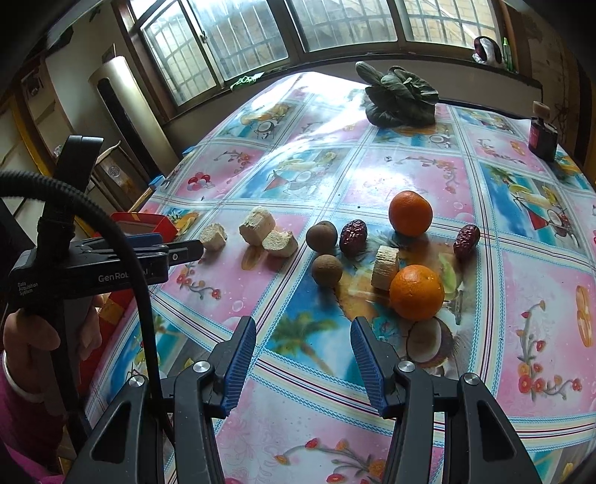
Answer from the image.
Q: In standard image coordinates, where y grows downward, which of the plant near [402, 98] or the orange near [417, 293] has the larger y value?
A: the orange
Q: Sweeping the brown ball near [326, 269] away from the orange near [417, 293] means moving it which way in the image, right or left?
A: left
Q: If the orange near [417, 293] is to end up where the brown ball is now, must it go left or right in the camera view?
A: left
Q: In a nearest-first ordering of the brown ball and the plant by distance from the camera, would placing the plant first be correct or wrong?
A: wrong
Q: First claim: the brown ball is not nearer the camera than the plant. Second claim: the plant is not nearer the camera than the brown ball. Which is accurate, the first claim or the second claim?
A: the second claim
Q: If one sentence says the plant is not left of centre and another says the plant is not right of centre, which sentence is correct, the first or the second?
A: the first
